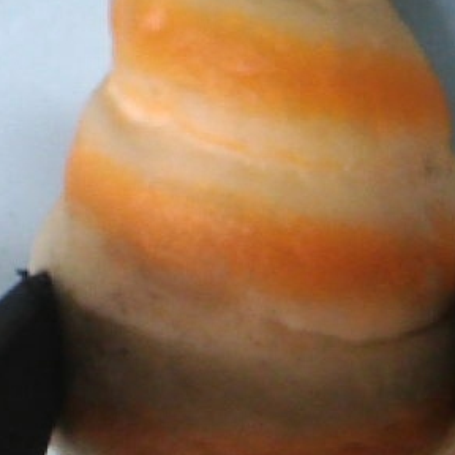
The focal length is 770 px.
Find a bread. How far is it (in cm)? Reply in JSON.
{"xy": [267, 226], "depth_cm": 9.6}
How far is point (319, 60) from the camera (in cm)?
10.0
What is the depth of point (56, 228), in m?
0.110
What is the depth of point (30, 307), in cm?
10.0
